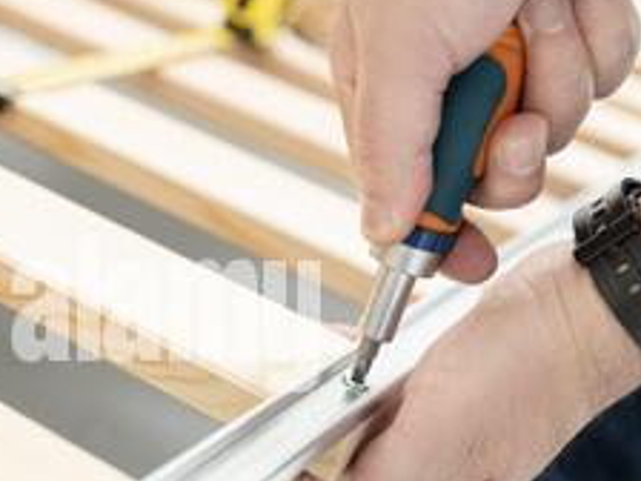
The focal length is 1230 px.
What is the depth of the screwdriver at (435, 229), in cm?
54.1
